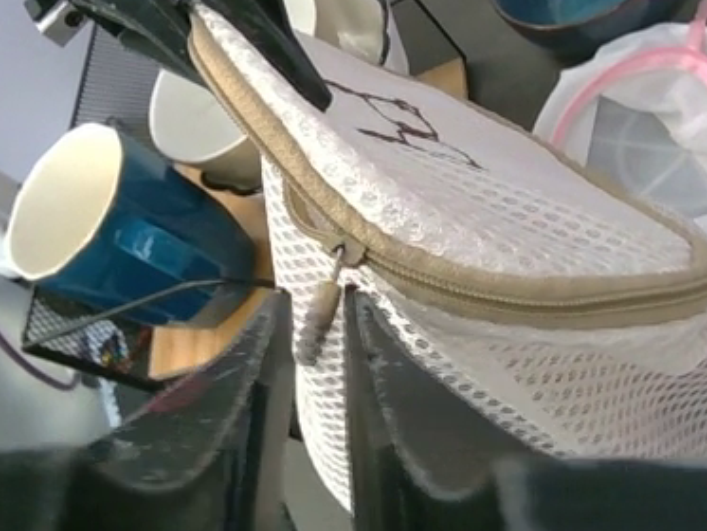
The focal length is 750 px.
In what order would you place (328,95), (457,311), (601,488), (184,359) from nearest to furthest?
(601,488)
(457,311)
(328,95)
(184,359)

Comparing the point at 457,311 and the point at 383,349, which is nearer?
the point at 383,349

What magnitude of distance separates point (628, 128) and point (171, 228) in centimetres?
31.5

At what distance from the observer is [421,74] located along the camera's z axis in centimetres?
61.7

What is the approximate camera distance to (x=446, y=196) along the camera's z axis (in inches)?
6.04

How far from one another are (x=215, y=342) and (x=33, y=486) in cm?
38.8

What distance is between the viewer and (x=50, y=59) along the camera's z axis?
83.9 centimetres

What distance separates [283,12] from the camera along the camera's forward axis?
19.0 cm

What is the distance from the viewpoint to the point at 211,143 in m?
0.39

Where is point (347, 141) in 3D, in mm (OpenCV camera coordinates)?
(-1, -25, 147)

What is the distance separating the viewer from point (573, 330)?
15.0 centimetres

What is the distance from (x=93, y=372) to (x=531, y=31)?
1.184 ft

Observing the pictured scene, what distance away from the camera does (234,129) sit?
40.0cm

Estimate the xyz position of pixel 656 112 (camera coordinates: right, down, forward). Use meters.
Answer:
(0.198, -0.100, 0.480)

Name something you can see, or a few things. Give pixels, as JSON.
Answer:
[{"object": "white mesh laundry bag", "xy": [527, 238]}]

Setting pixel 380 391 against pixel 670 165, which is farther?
pixel 670 165

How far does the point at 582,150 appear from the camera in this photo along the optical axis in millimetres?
485

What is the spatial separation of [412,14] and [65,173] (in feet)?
1.05
